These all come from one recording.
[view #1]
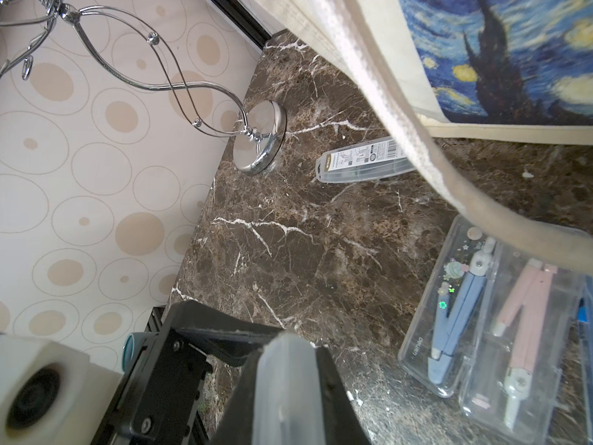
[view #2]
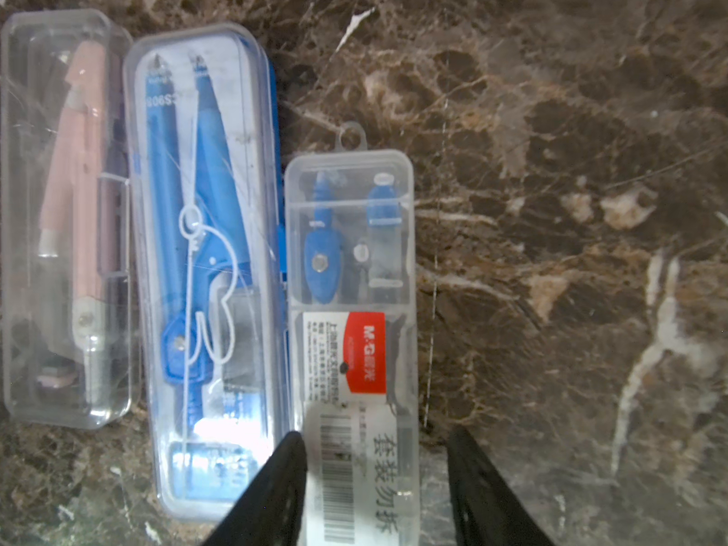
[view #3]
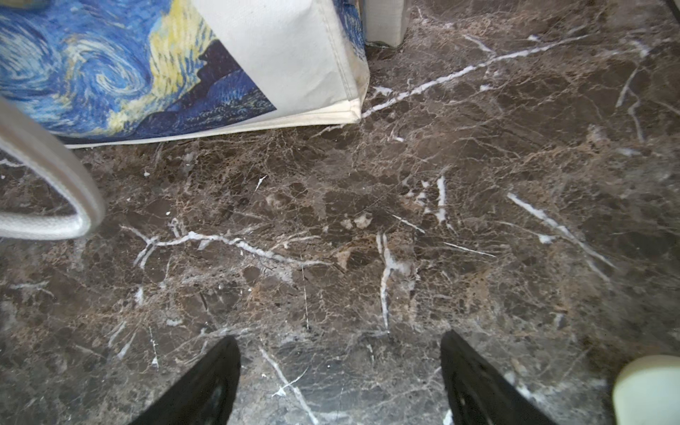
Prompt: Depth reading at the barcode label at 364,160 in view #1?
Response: The depth is 30.1 centimetres.

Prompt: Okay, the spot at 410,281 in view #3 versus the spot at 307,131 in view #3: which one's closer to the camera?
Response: The spot at 410,281 in view #3 is nearer the lens.

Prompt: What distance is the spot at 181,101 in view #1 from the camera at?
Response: 57.8 centimetres, roughly.

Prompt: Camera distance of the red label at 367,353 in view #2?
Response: About 9.5 centimetres.

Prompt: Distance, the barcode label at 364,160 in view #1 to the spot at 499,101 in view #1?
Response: 15.8 centimetres or so.

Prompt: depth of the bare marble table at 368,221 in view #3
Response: Maybe 21.2 centimetres.

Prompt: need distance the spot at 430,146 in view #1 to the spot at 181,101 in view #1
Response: Estimated: 62.3 centimetres.

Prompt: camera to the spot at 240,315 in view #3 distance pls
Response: Maybe 20.4 centimetres.

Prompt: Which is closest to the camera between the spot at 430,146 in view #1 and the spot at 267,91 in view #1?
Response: The spot at 430,146 in view #1 is nearer.

